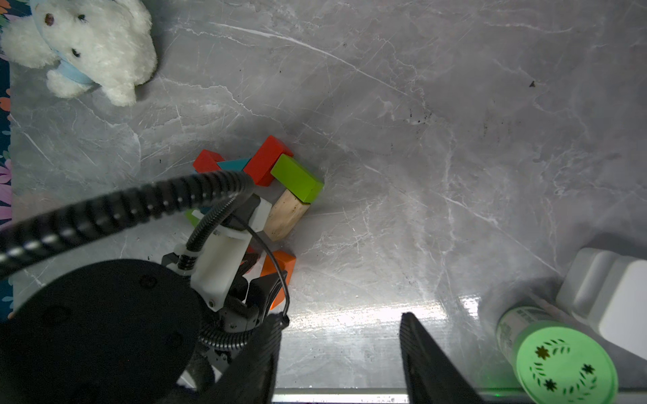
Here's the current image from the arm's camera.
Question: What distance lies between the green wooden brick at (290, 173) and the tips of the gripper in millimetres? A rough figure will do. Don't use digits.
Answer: Two hundred twelve millimetres.

